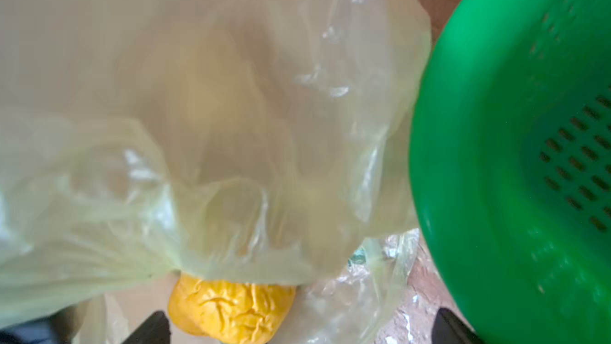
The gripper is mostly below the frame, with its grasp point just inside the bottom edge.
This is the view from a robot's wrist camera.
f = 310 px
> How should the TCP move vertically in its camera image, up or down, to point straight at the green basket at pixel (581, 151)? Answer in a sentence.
Head up to aim at the green basket.
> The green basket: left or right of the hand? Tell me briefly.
Should be right.
